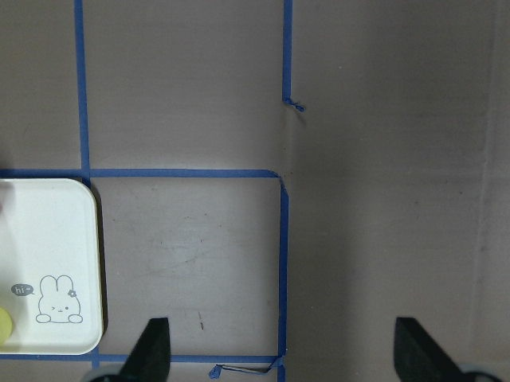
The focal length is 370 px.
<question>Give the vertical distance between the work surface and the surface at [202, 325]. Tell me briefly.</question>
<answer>Relative to the work surface, the height of the surface at [202, 325] is 0.0 inches.</answer>
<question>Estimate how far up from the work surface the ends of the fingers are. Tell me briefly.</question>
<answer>The tool tip's height over the work surface is 11.5 inches.</answer>
